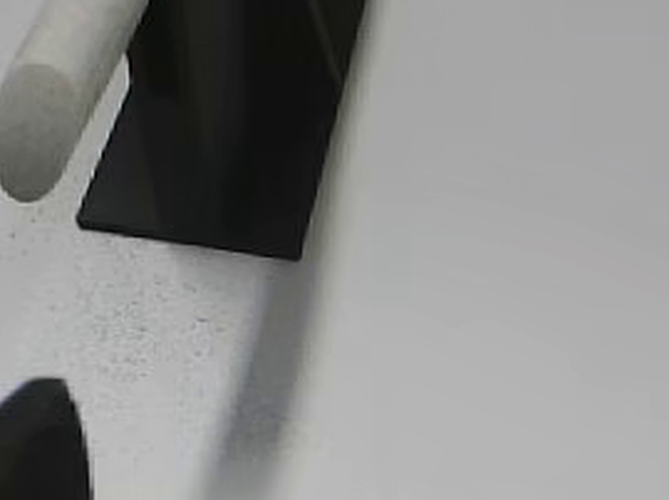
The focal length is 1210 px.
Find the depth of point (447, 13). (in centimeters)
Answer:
Roughly 49.1 cm
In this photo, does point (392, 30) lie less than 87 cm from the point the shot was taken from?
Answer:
Yep
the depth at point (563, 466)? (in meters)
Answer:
Roughly 0.372 m
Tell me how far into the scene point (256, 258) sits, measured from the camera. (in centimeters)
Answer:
Roughly 41.9 cm
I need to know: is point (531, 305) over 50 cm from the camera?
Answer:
Nope
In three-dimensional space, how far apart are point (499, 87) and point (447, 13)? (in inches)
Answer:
Roughly 1.8 in
